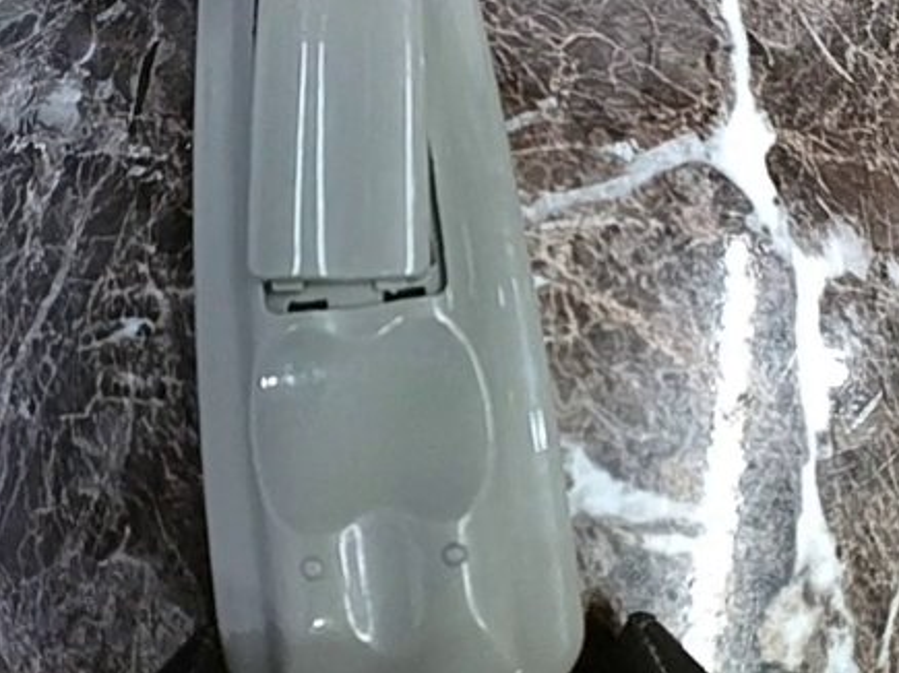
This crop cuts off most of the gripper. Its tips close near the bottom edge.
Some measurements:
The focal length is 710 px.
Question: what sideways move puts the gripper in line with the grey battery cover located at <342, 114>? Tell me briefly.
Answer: Close to 12 mm left.

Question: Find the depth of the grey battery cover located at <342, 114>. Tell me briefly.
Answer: Depth: 93 mm.

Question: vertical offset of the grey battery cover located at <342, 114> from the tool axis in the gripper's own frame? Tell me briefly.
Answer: Shift 70 mm up to line up.

